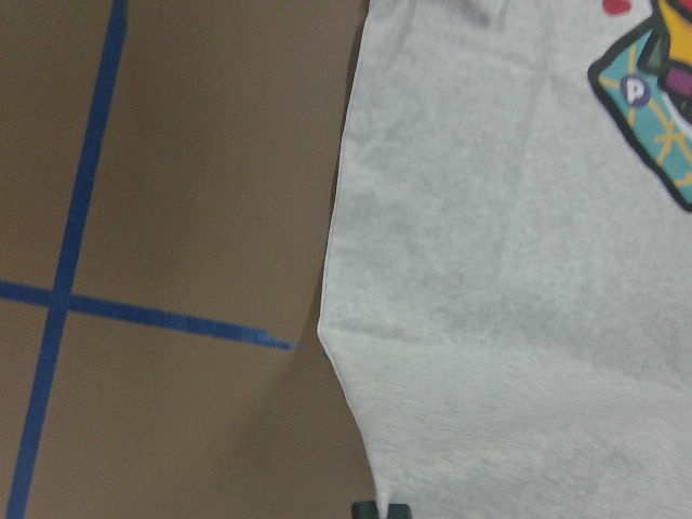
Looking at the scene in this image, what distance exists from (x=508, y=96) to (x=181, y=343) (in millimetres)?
264

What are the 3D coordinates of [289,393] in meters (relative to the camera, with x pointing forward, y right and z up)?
(0.320, -0.036, -0.083)

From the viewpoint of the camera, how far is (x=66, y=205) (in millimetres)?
287

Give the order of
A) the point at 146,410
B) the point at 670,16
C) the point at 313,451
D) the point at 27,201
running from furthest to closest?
the point at 670,16
the point at 313,451
the point at 146,410
the point at 27,201

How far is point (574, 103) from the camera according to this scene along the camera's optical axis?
0.345 metres

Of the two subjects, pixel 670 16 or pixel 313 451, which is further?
pixel 670 16

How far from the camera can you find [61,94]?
0.283 metres

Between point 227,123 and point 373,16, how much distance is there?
11.3 centimetres

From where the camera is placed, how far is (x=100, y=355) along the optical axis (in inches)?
11.65

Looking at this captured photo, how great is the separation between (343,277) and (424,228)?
0.204 feet

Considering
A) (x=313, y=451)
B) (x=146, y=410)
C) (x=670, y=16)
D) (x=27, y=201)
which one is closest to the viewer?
(x=27, y=201)

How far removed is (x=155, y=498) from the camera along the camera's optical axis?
30.6 cm

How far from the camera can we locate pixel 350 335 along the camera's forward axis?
1.050 ft

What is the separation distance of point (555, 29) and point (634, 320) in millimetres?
210

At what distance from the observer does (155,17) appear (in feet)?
0.953

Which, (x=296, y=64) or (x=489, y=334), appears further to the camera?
(x=489, y=334)

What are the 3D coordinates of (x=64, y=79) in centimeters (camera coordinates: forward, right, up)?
(28.3, -15.9, 10.3)

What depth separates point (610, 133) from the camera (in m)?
0.352

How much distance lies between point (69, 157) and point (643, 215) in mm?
379

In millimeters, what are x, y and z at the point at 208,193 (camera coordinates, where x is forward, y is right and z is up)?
(303, -83, 42)

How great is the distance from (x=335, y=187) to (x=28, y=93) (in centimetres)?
18.0

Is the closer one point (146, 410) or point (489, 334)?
point (146, 410)

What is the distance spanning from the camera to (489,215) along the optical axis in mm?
336
